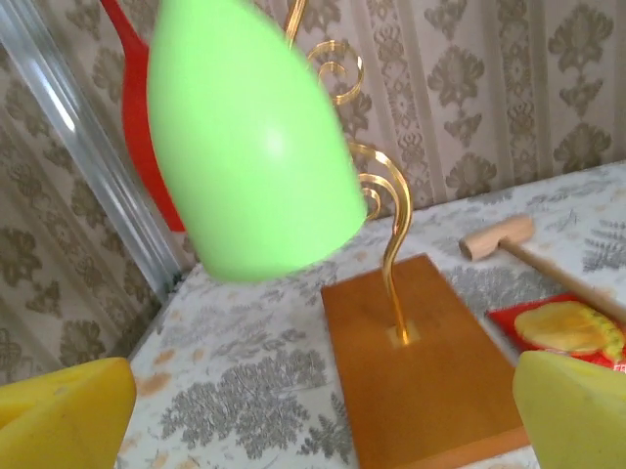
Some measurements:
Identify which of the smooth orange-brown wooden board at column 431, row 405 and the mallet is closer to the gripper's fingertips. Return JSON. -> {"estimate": "smooth orange-brown wooden board"}
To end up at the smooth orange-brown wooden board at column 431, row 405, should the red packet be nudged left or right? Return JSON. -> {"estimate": "left"}
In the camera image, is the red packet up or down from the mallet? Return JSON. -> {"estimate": "down"}
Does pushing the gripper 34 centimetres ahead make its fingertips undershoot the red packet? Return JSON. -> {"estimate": false}
